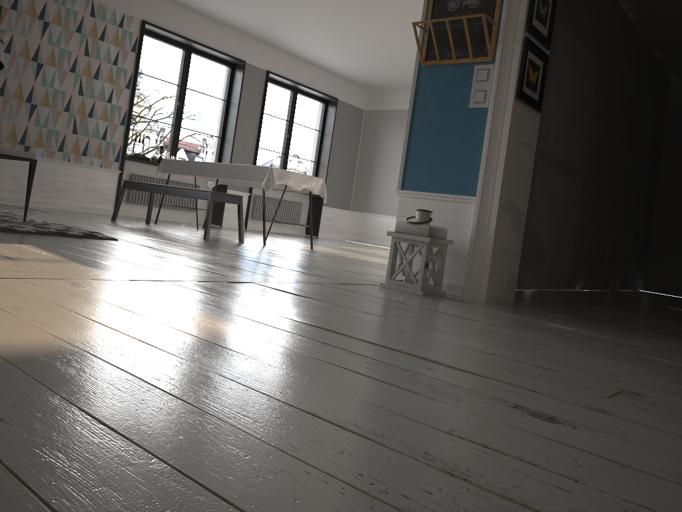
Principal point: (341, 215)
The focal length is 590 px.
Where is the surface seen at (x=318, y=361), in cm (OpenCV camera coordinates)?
(-5, 35, 140)

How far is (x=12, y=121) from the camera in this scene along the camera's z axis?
6.75 metres

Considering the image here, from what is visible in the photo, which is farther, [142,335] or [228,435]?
[142,335]

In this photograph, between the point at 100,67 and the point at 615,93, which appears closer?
the point at 615,93

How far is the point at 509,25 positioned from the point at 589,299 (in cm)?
253

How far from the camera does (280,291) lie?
2586 mm

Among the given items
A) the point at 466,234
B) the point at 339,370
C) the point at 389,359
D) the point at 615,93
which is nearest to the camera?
the point at 339,370

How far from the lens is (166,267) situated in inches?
112

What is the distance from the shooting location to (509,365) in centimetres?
168

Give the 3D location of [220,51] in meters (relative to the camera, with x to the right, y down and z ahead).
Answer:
(-1.81, -2.48, 8.89)

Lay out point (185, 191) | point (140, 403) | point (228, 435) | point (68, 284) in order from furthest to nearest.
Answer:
point (185, 191) → point (68, 284) → point (140, 403) → point (228, 435)

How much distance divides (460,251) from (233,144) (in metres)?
6.35

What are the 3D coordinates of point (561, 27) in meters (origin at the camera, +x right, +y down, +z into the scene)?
(1.85, -1.58, 4.94)

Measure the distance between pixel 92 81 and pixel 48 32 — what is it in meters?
0.74

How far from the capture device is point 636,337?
2777mm

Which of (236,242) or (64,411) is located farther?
(236,242)

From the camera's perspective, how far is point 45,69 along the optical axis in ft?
22.9

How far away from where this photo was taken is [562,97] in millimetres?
5131

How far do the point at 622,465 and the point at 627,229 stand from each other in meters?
7.00

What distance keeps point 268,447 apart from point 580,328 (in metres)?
2.30

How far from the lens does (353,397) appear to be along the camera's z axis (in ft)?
3.76

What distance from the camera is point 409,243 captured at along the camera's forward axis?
3.35 meters

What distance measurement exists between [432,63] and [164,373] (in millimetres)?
3028
